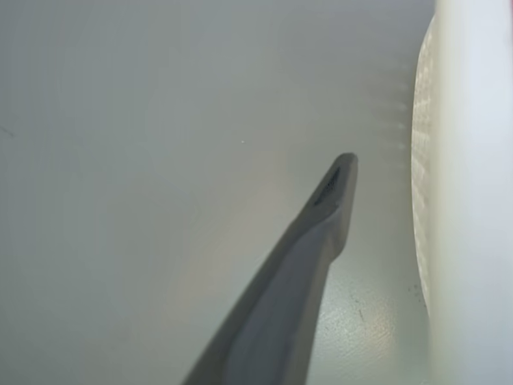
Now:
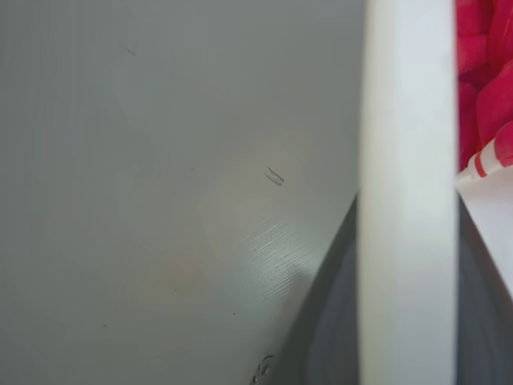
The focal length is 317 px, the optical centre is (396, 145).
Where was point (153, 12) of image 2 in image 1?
[123, 47]
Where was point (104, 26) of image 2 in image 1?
[48, 63]
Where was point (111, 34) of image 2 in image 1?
[57, 76]
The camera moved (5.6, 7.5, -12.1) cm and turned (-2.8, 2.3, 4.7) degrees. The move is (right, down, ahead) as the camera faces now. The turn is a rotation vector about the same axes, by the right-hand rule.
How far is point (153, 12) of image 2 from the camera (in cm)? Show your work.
In image 1: (123, 47)
Lens distortion: too large to triangulate
Depth by eye ≈ 30.1 cm
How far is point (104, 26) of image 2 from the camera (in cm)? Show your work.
In image 1: (48, 63)
Lens distortion: too large to triangulate
Depth by eye ≈ 29.4 cm
